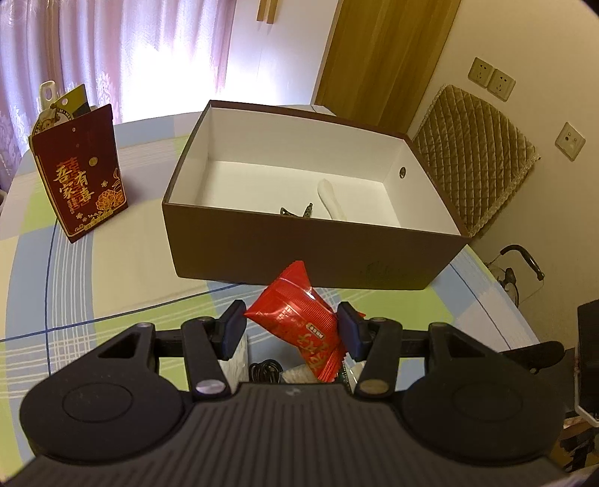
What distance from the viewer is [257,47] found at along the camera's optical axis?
0.91 metres

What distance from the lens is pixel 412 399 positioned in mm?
52

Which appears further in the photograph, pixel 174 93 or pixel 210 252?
pixel 174 93

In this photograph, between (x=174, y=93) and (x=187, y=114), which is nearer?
(x=187, y=114)

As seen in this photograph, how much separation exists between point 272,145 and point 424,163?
254 mm

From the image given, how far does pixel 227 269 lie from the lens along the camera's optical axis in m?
0.30

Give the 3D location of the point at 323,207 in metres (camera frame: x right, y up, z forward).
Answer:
(0.049, 0.050, 0.444)

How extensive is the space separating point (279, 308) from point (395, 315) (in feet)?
0.81

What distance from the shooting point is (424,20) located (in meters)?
0.61

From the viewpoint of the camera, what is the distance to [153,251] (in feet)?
1.07

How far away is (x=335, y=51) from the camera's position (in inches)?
24.24

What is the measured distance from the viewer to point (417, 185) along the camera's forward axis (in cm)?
40.9

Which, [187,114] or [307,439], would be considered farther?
[187,114]

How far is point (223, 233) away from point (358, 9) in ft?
2.26

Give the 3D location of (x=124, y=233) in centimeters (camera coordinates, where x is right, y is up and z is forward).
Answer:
(-22.9, 0.7, 33.2)

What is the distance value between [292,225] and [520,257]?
32.87 inches

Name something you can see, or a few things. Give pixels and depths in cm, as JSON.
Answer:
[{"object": "red snack packet", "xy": [300, 318], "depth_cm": 14.4}, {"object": "box", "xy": [300, 247], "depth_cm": 27.8}]

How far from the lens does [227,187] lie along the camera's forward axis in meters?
0.43
